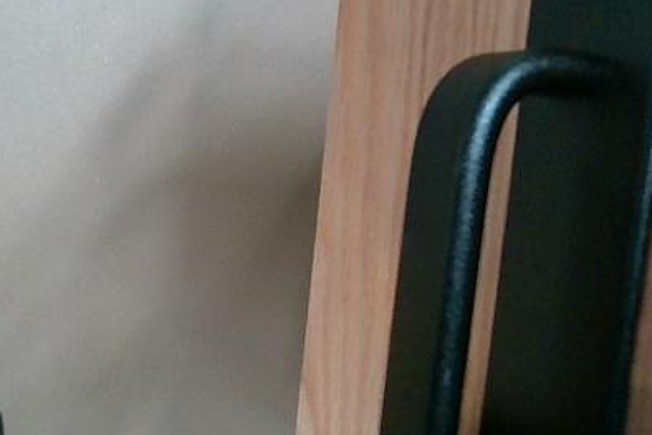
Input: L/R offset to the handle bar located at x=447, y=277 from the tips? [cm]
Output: Roughly 4.6 centimeters right.
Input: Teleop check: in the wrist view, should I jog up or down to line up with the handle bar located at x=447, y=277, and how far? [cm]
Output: 4.7 centimeters up in the wrist view.
